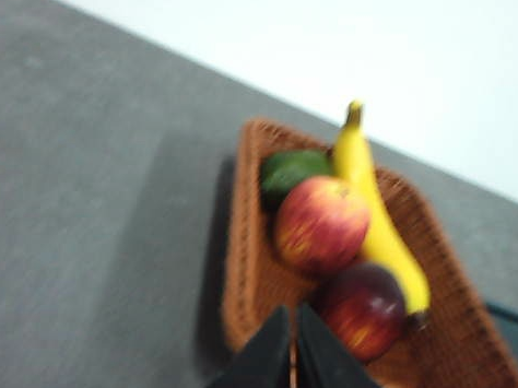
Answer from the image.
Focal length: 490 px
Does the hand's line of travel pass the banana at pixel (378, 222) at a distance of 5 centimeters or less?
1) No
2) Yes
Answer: 1)
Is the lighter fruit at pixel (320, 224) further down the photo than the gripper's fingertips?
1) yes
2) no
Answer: 2)
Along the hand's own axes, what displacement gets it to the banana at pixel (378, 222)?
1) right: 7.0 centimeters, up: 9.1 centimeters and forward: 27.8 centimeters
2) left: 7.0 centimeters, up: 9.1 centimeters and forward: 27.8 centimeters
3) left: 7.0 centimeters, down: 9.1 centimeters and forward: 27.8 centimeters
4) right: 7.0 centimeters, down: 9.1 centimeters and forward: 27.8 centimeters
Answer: 4)
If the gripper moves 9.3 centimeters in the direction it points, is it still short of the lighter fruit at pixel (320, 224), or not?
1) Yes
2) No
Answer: 1)
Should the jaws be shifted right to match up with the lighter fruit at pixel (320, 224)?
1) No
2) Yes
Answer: 2)
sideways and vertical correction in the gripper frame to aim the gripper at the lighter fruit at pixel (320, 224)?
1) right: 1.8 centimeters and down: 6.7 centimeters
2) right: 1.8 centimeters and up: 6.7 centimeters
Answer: 1)
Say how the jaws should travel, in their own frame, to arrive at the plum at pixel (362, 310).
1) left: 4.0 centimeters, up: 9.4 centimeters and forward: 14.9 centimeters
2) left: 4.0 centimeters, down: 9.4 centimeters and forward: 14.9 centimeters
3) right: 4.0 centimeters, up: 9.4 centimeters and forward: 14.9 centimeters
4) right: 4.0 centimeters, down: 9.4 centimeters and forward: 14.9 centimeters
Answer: 4)
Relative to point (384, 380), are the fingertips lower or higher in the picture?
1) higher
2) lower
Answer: 1)
